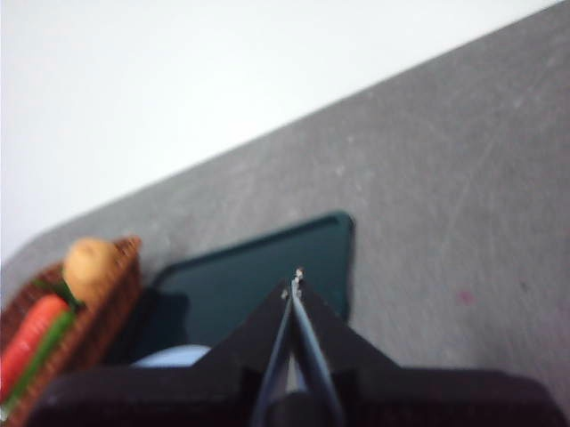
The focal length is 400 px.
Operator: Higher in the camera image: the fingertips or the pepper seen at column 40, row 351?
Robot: the fingertips
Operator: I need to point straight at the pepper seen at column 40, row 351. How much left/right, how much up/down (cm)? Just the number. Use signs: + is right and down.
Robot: (-27.5, +22.9)
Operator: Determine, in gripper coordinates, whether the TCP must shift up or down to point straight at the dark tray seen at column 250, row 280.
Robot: down
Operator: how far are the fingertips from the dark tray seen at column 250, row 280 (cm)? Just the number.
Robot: 28.6
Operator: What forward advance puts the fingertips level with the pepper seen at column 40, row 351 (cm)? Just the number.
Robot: 25.1
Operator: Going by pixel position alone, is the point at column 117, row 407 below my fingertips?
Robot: yes
